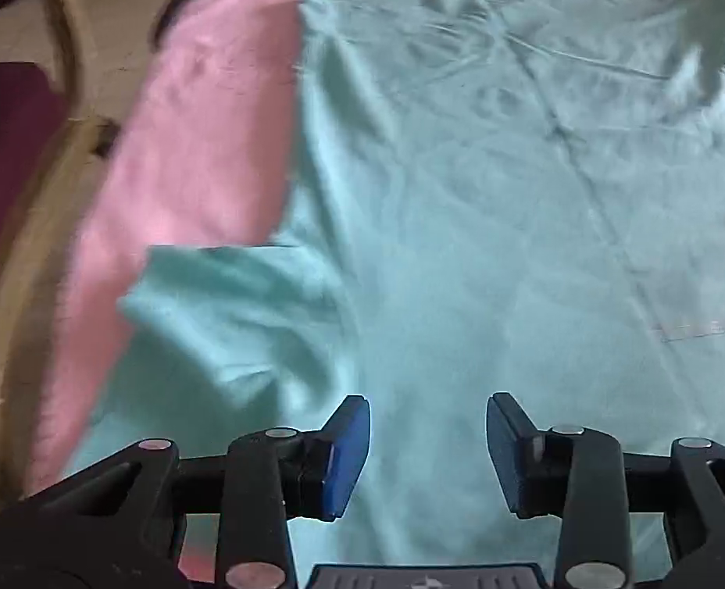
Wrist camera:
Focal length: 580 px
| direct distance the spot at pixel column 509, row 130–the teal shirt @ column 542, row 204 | 62 millimeters |
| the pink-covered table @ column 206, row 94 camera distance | 378 millimeters |
